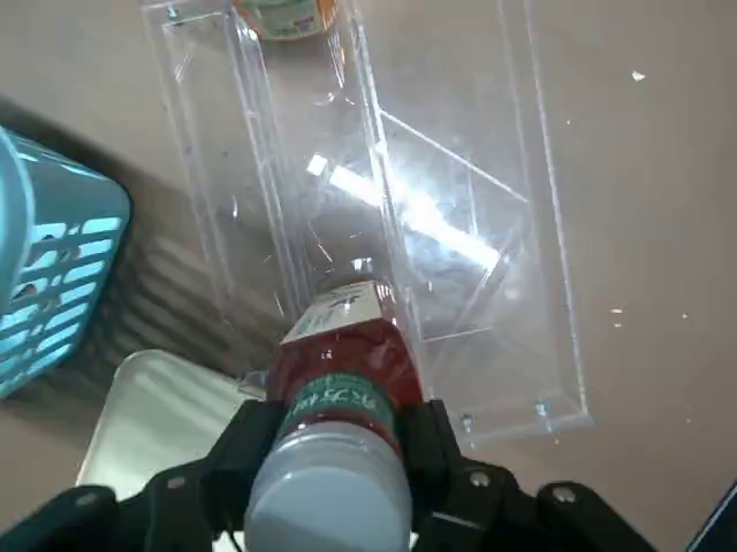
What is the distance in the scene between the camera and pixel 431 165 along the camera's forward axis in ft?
1.218

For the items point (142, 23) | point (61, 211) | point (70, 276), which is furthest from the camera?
point (142, 23)

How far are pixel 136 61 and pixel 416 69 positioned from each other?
0.228m

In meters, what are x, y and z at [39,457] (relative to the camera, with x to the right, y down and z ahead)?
(-0.307, 0.163, 0.408)

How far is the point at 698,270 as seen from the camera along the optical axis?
38.5 centimetres

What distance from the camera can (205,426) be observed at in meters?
0.402

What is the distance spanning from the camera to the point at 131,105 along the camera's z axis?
1.196 feet

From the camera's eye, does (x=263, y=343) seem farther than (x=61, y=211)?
Yes

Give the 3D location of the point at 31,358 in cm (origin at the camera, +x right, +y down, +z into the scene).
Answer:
(-24.6, 5.6, 31.9)

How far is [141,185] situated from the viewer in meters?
0.374

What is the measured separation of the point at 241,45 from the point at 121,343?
0.276 m

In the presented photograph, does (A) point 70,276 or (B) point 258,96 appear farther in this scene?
(B) point 258,96

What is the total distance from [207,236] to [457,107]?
0.236 metres

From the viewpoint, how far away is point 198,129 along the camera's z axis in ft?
1.204

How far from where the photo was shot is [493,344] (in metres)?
0.394

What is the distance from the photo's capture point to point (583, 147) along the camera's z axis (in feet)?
1.216

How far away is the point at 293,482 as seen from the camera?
9.6cm

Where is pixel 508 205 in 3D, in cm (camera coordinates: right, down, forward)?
(11.5, -6.4, 37.7)

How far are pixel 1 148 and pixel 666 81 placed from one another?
0.455 meters

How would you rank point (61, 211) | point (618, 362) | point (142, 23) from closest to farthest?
1. point (61, 211)
2. point (142, 23)
3. point (618, 362)

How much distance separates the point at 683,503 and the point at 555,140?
0.359 metres

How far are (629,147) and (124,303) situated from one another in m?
0.453

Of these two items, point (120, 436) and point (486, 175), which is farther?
point (120, 436)
